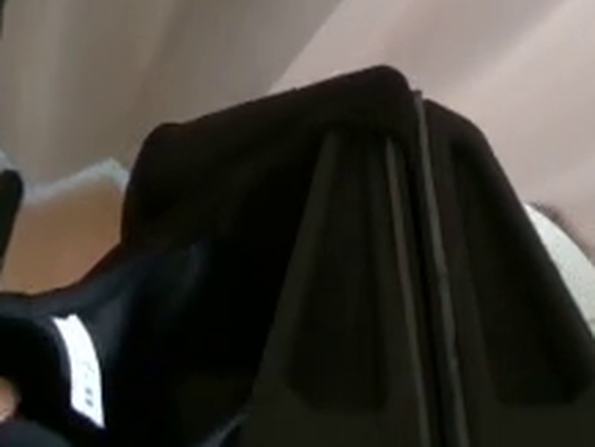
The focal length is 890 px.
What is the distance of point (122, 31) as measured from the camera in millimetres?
928

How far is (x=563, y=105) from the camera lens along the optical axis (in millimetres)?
907

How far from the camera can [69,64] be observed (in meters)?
0.933

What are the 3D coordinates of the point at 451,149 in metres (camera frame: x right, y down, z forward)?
(0.020, -0.010, 0.115)

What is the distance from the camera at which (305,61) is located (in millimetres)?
852

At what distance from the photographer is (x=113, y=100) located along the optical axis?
109.4cm

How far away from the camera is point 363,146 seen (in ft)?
0.390

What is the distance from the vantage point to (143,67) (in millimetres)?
1049

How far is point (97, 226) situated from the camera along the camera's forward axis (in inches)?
50.86

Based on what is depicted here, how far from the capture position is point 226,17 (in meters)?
0.873

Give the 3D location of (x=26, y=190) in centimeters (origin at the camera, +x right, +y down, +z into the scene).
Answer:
(-37.7, -4.7, 126.6)
